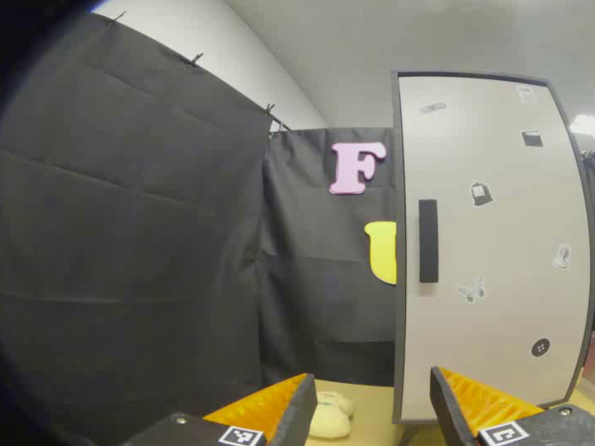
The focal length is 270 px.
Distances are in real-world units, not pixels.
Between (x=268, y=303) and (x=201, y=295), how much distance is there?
37.1cm

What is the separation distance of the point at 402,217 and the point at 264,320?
103.8 cm

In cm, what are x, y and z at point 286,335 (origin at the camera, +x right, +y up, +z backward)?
(-7.8, -61.2, -120.5)

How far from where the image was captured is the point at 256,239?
137.9 cm

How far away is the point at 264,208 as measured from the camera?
1451 millimetres

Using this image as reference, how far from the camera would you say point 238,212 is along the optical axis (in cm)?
130.0

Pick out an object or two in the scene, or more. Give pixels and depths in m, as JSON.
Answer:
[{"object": "tall cabinet", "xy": [499, 264], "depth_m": 0.378}, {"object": "dark vertical handle", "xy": [428, 241], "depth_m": 0.420}]

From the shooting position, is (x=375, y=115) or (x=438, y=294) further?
(x=375, y=115)

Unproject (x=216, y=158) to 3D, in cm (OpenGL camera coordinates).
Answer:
(-39.6, 33.9, -120.0)

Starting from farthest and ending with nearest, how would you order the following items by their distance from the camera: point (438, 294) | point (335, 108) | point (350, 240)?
point (335, 108)
point (350, 240)
point (438, 294)

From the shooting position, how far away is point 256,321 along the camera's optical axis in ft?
4.083

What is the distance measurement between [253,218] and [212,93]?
0.770m

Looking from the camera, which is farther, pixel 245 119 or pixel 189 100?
pixel 245 119

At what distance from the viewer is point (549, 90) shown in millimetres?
360

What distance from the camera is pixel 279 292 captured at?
126.9cm

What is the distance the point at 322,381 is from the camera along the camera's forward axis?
2.912 feet

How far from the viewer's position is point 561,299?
303 millimetres

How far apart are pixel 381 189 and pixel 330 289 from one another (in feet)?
2.089
